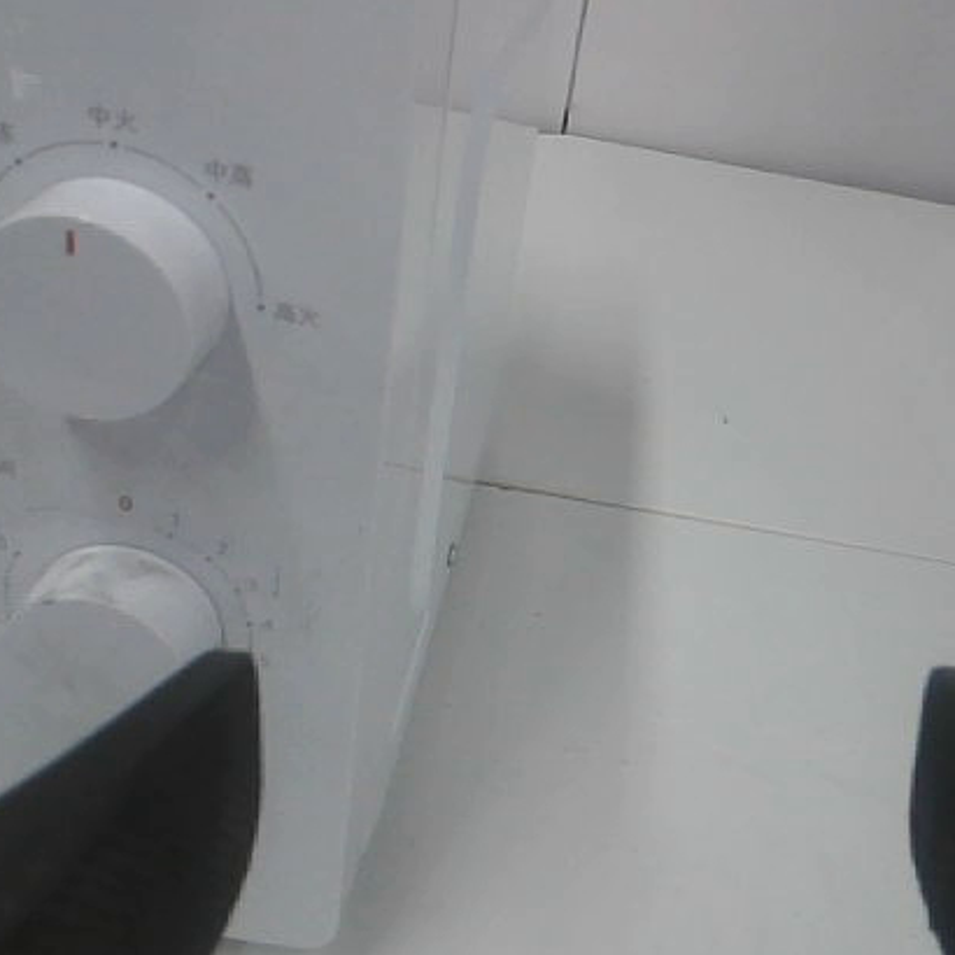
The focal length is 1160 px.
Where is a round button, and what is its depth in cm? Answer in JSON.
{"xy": [96, 287], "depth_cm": 18.1}
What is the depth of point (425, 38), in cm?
18.6
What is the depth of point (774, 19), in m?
0.91
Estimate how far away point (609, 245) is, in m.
0.76
